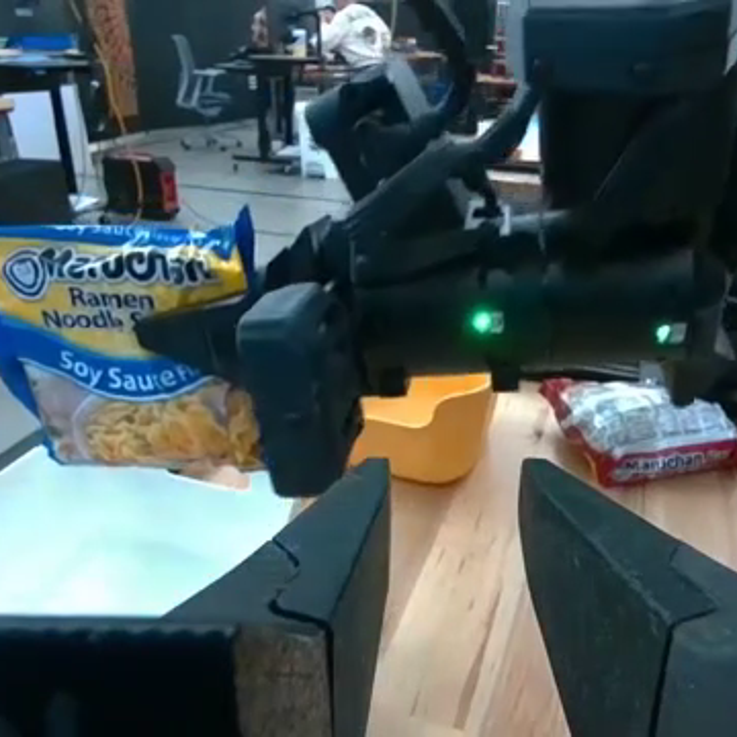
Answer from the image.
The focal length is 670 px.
Which way do you tap the red Maruchan noodle packet seen at (647,441), left or right in this view, to open the gap between it and the blue-fronted noodle packet seen at (64,283)?
Answer:
right
To get the red Maruchan noodle packet seen at (647,441) sliding away from the blue-fronted noodle packet seen at (64,283), which side of it do I hit, left or right, camera view?
Answer:
left
If a radar at the camera scanned the scene, which of the blue-fronted noodle packet seen at (64,283) or the red Maruchan noodle packet seen at (647,441) would give the shorter echo delay?
Answer:
the blue-fronted noodle packet
To focus on the red Maruchan noodle packet seen at (647,441) instead of the blue-fronted noodle packet seen at (64,283), should a photographer set the lens nearer or farther?
Answer:
farther
